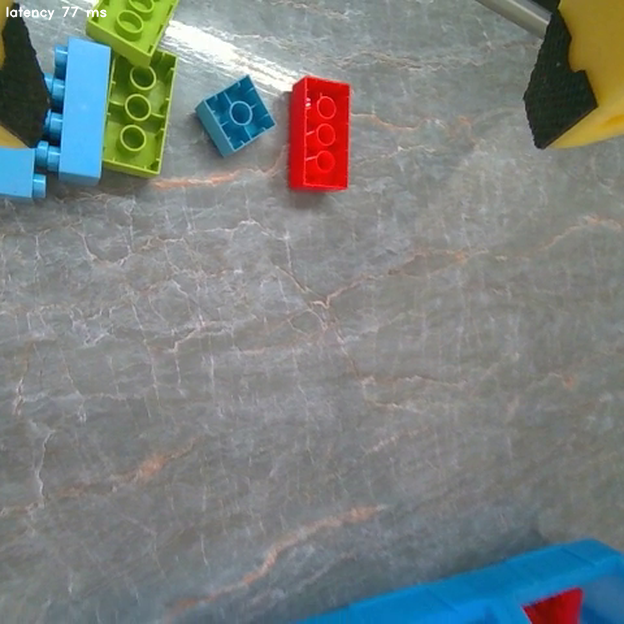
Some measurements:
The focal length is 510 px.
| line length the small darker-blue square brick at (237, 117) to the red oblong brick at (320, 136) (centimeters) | 5 |
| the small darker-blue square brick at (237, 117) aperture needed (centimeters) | 4 |
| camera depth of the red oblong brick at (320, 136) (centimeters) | 32 |
